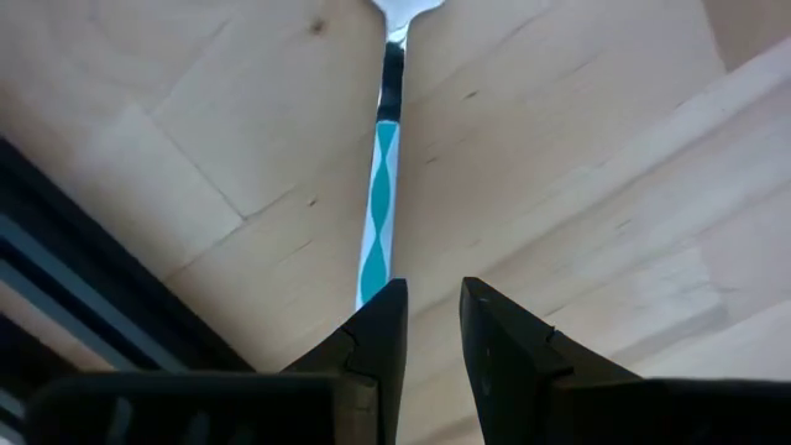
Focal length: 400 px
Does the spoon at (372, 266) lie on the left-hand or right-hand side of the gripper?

Left

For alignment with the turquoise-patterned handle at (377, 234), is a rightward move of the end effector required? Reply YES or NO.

NO

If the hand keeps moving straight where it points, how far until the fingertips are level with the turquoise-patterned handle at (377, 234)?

2.7 centimetres

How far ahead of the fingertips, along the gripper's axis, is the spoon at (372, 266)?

2.7 centimetres

